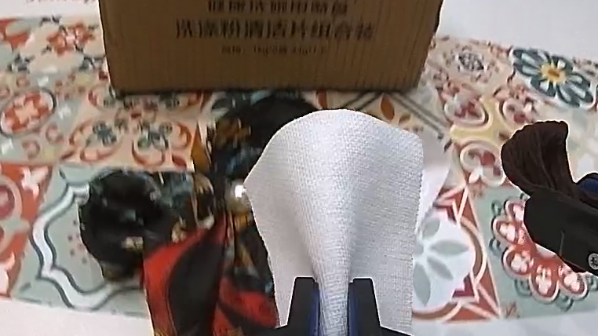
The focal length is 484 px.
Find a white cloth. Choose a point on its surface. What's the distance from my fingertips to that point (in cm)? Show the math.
Where the fingertips would meet: pixel (331, 295), depth ≈ 13.1 cm
White cloth: pixel (338, 202), depth ≈ 12.9 cm
Ahead = object depth − fingertip depth = 12.9 − 13.1 = -0.2 cm
Right of the fingertips ≈ 0.2 cm
Down from the fingertips ≈ -2.6 cm
Total distance = √(ahead² + right² + down²) = √((-0.2)² + 0.2² + (-2.6)²) = 2.6 cm
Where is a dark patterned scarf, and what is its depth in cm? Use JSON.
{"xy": [197, 257], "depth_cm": 19.5}
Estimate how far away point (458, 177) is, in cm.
32.1
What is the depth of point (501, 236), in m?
0.291
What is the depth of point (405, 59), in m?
0.344
